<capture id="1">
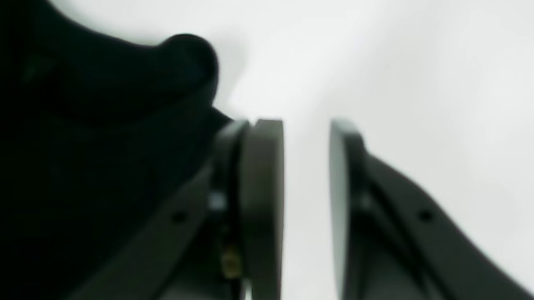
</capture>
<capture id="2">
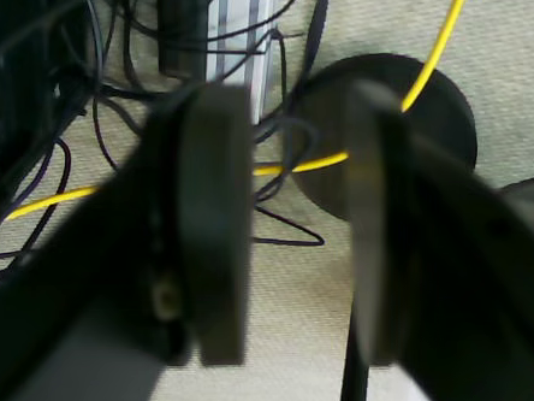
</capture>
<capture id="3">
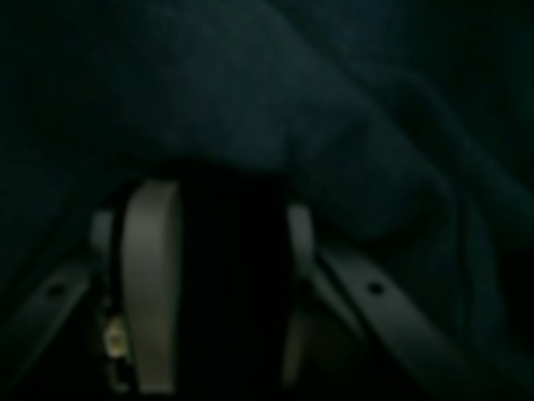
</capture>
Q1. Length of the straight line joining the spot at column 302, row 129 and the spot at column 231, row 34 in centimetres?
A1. 3 centimeters.

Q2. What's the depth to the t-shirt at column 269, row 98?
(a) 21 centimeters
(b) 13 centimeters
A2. b

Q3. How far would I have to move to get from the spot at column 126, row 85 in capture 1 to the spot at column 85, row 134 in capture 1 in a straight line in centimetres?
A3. 4 centimeters.

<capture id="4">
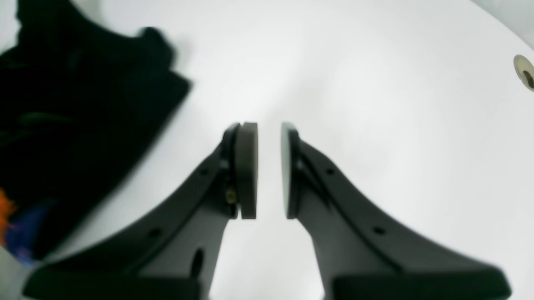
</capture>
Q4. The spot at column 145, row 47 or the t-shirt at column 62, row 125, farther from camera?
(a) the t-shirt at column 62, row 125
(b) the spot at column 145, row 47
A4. b

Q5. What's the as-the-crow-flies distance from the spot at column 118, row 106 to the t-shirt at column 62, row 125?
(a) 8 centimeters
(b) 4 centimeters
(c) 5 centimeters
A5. c

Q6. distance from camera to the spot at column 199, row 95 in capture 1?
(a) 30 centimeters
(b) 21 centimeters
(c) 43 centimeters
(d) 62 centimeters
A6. a

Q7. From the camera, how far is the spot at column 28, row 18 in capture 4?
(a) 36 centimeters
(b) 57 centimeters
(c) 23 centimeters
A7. c

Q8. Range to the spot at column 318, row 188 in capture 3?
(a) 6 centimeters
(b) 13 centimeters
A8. b

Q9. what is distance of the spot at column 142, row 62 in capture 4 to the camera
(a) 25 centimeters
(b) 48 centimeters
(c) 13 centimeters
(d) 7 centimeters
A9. a

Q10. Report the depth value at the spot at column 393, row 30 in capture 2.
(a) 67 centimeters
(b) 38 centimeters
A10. a

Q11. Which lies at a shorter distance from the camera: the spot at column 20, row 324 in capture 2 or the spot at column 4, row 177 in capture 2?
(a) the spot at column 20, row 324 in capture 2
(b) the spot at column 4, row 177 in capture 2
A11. a

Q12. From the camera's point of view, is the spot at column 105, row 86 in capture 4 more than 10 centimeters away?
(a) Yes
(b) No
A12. a

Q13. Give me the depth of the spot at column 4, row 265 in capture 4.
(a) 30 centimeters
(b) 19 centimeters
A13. b

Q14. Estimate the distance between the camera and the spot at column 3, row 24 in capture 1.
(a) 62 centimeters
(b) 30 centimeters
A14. b

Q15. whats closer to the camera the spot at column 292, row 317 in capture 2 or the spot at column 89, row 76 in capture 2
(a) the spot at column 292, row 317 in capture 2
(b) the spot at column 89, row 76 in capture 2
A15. b

